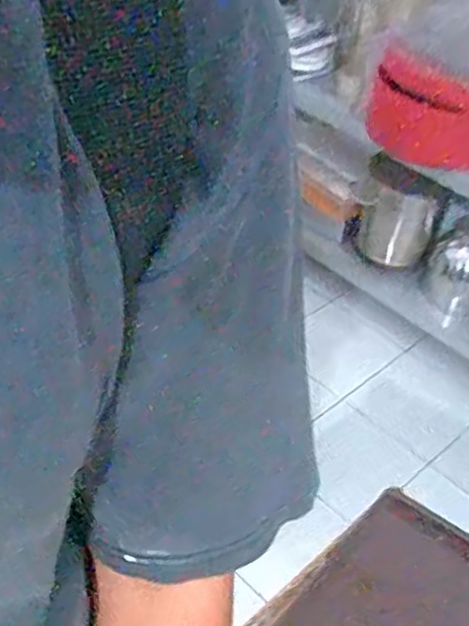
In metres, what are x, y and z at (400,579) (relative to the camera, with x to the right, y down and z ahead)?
(0.184, 0.294, 0.692)

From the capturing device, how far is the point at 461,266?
1.99 meters

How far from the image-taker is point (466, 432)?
1881mm

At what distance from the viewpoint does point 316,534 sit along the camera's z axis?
1.44 metres

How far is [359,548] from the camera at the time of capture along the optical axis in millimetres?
715

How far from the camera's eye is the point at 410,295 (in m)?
2.04

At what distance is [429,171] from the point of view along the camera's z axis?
6.349 feet

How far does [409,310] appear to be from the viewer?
2025 millimetres

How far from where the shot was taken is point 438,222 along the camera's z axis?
198.1 cm

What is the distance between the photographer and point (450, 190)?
193.5cm
